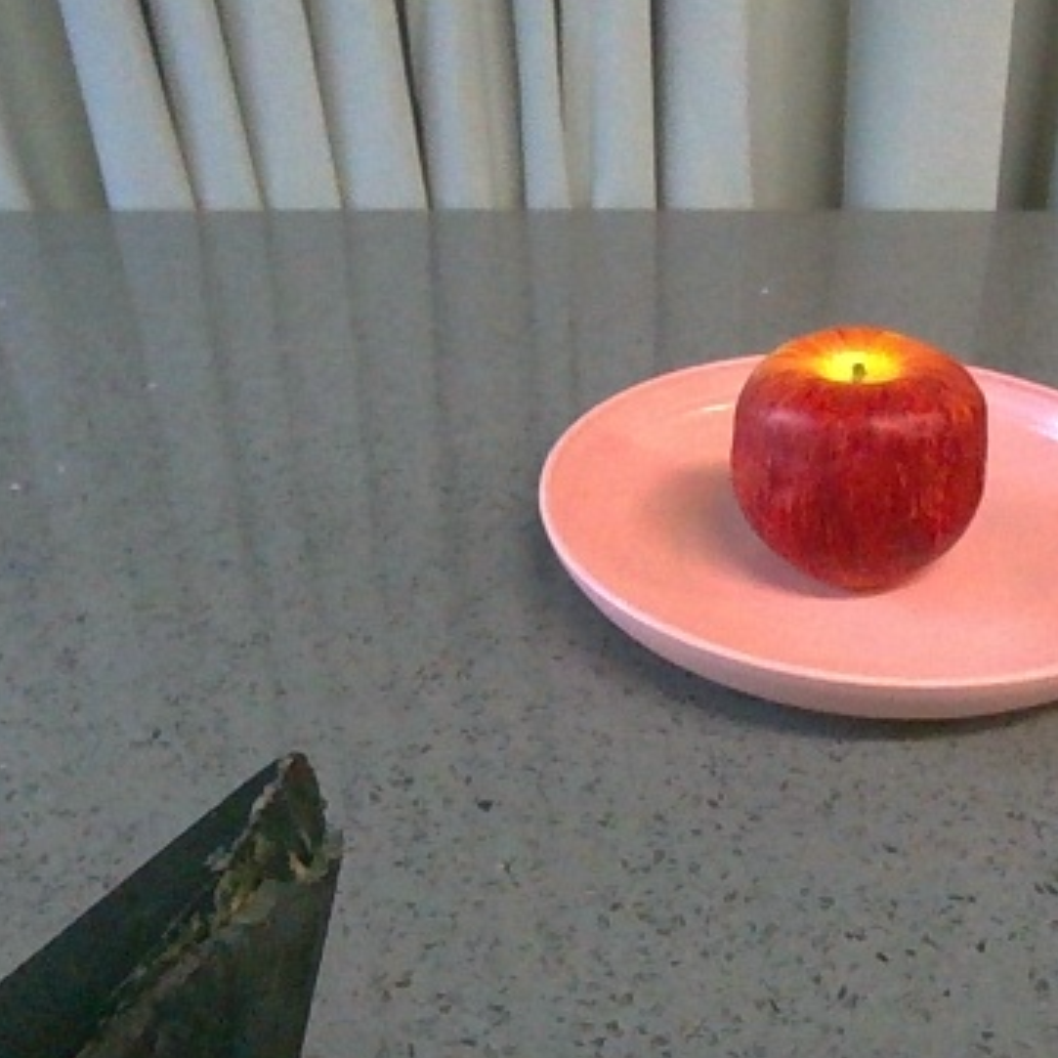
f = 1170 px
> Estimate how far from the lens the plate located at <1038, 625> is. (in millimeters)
322 mm
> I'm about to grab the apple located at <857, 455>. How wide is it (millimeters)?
69 mm
